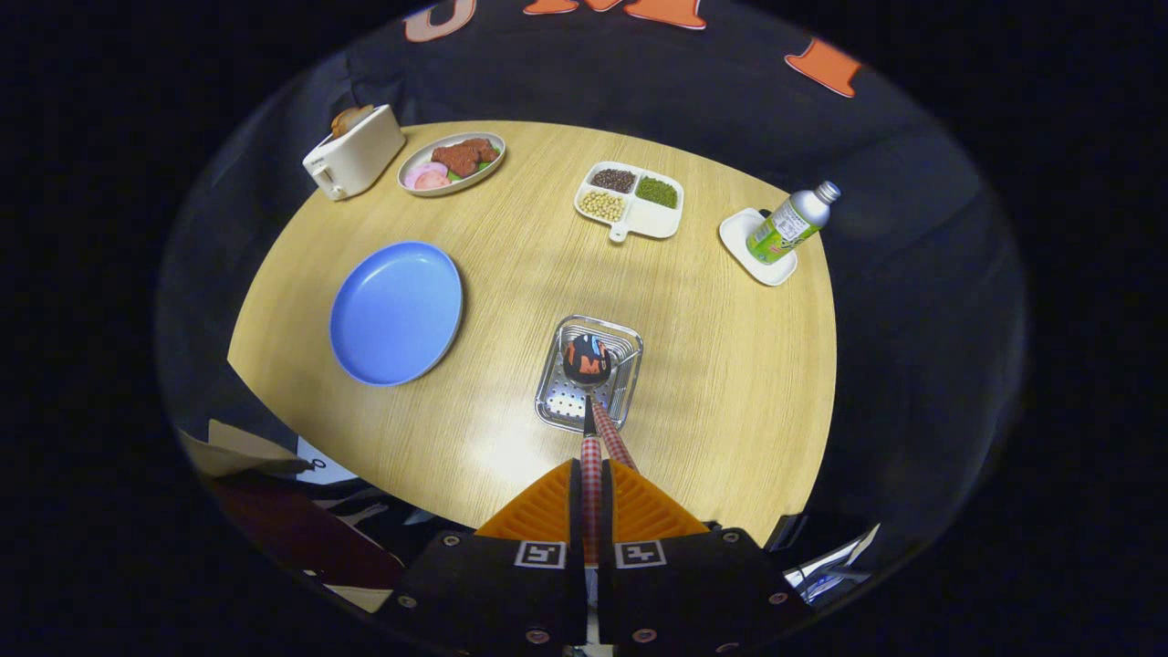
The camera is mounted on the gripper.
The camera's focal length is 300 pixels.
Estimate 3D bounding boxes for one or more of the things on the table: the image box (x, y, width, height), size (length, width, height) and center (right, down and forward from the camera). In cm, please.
- blue plate: [330, 242, 133, 144]; [21.5, 21.0, 2.0]; [-25.5, -3.3, 32.9] cm

